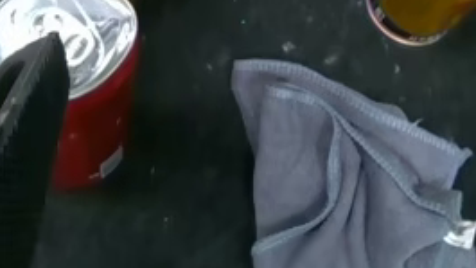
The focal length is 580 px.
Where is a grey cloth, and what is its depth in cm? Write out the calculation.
Position in the image: (363, 254)
Edges: (257, 226), (459, 206)
Size in the image = √((459 − 257)² + (226 − 206)²) = 203 px
Real size ≈ 11.0 cm
Distance = focal length × real size / size in the image = 580 × 11.0 / 203 = 31.4 cm
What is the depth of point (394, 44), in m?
0.399
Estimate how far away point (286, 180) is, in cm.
32.5
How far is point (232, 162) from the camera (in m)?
0.348
